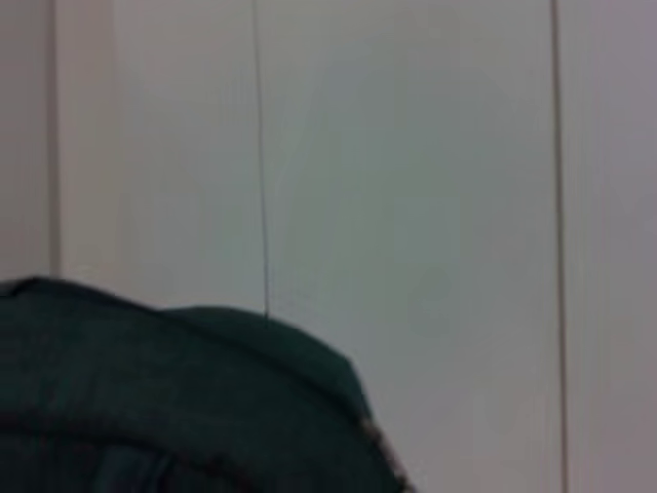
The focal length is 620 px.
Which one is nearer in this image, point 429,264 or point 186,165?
point 429,264

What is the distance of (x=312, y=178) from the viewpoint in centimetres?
68.3

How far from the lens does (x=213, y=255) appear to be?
84.7 centimetres

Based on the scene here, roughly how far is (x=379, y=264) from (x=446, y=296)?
85 millimetres

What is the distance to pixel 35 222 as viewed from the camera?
1388 mm

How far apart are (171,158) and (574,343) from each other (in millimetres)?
654

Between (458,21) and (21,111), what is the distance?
3.824 ft

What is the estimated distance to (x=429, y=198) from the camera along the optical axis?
56.0cm

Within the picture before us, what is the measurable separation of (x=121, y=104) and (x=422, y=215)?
2.218 ft

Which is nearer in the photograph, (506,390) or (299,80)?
(506,390)

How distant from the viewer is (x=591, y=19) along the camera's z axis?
1.453ft

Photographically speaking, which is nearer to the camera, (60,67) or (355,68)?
(355,68)

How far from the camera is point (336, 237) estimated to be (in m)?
0.656

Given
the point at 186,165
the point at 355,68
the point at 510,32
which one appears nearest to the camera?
the point at 510,32

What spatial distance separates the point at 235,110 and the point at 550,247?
1.519 feet

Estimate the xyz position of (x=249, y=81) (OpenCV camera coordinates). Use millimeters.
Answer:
(-104, -205, 762)

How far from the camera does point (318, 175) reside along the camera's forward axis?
2.215 ft

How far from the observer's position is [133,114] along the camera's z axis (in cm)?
101.1

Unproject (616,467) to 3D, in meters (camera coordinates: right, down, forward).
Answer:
(0.197, 0.153, 0.440)

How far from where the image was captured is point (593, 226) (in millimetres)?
449

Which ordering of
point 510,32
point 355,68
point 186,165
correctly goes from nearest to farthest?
point 510,32, point 355,68, point 186,165

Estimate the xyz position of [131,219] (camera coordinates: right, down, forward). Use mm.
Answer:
(-339, -50, 1038)

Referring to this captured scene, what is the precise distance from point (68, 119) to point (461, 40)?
1.031 m
